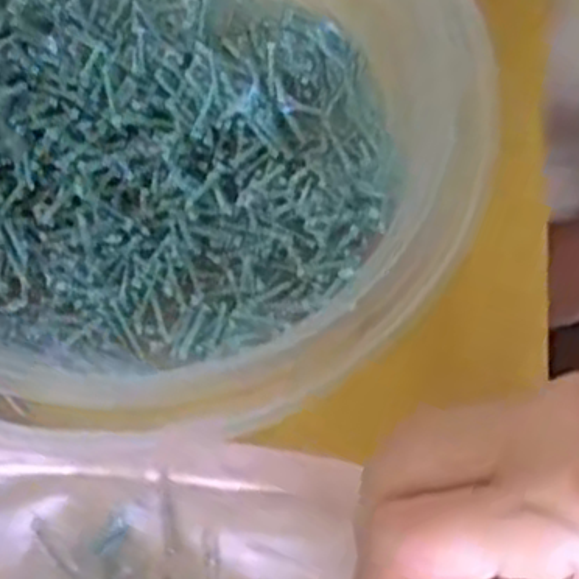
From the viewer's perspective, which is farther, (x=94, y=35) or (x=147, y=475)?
(x=94, y=35)

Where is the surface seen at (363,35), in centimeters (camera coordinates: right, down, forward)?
(2.5, -8.7, 35.8)

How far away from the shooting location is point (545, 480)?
0.227m

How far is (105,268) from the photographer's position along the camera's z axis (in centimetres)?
31.2

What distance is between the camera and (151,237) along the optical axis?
315mm

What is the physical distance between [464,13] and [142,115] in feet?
0.349

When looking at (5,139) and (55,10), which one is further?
(55,10)

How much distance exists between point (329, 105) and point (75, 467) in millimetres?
146

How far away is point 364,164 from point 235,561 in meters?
0.133

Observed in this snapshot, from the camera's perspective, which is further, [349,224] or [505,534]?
[349,224]

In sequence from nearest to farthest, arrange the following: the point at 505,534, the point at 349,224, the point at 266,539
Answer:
the point at 505,534, the point at 266,539, the point at 349,224

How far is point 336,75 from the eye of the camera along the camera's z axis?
0.349 metres

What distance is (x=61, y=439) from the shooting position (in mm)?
300

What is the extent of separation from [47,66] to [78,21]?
2.3cm

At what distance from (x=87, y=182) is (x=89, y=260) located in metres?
0.026

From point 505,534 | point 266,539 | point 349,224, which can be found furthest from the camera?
point 349,224

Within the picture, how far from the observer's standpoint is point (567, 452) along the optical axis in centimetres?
22.8

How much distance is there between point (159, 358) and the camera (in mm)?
307

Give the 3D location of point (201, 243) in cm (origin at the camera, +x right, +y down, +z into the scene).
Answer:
(-2.7, -1.4, 31.4)

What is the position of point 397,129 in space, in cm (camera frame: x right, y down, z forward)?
(3.5, -5.2, 33.9)

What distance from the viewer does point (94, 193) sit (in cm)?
31.8

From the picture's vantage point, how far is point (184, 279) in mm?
312

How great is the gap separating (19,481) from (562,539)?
0.156 m
